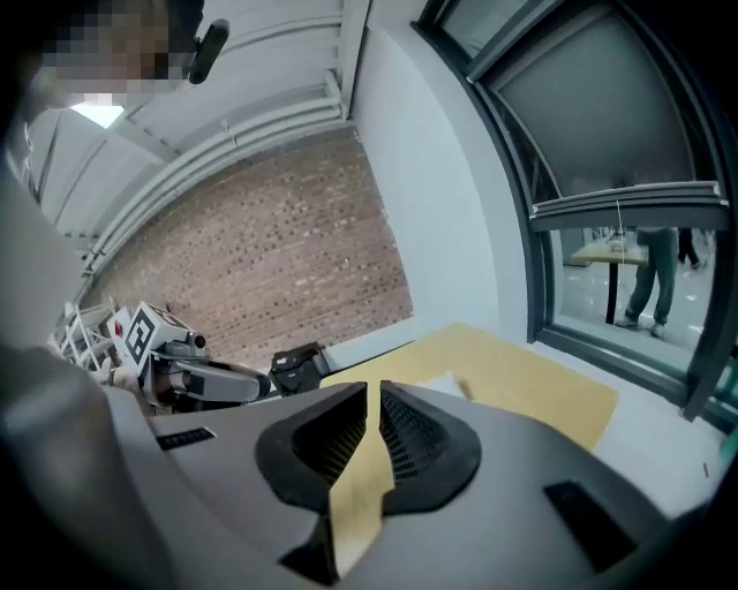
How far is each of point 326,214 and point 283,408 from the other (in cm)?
175.8

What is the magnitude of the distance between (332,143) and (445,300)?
188.8cm

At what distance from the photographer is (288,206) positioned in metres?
1.487

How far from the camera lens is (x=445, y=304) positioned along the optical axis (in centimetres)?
119.1

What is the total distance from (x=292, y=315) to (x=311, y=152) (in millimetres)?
1686

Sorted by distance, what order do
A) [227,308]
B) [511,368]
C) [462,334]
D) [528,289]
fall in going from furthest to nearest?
[227,308], [528,289], [462,334], [511,368]

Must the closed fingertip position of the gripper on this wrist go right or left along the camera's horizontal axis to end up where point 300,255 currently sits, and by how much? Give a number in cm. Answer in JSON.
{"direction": "left", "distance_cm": 65.7}

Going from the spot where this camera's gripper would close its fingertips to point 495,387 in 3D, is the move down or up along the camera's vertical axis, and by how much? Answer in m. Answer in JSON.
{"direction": "down", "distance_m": 0.166}

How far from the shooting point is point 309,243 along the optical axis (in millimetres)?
1585

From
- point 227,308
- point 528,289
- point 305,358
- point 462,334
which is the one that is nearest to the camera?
point 462,334

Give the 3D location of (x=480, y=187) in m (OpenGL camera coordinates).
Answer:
(0.468, 0.460, -0.590)

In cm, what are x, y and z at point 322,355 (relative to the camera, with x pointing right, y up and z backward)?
(-48.1, -61.0, -169.4)

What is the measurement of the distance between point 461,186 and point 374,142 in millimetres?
1135

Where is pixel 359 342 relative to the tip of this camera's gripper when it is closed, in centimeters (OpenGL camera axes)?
(-10.2, -45.2, -172.2)

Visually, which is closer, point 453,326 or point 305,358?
point 453,326

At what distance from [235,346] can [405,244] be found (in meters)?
2.060

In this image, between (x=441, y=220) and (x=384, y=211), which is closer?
(x=441, y=220)

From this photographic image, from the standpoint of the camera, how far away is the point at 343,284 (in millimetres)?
1710

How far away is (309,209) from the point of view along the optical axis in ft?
5.015

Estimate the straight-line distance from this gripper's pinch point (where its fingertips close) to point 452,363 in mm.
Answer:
476

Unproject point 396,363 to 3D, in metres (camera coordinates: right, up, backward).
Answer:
(0.094, -0.236, -0.580)

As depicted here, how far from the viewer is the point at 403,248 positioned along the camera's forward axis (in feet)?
5.290

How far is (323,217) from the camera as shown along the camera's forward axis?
1.567 m

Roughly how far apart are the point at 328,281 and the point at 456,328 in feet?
4.282

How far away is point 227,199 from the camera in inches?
52.82

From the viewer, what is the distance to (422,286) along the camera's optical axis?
147.8 centimetres

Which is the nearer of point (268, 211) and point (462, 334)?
point (462, 334)
